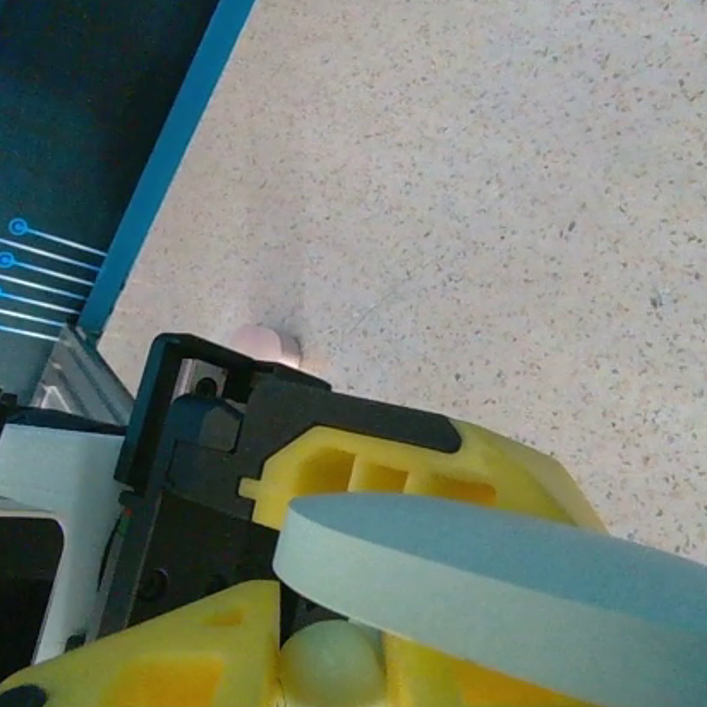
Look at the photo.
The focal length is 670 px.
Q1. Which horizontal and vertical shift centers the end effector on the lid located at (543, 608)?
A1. Right by 1.8 cm / up by 2.8 cm

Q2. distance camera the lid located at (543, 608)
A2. About 5.8 cm

